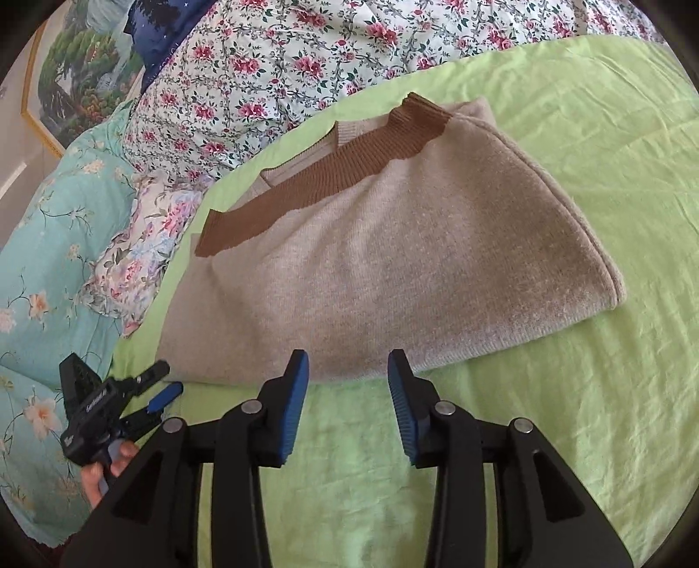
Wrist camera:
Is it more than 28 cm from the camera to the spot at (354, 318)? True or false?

false

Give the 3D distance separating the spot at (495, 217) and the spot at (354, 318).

about 11.2 cm

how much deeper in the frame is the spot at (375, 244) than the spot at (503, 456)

about 13.2 cm

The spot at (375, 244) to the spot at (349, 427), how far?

about 12.6 cm

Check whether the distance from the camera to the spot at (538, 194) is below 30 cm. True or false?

true

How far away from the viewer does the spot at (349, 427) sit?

about 14.4 cm

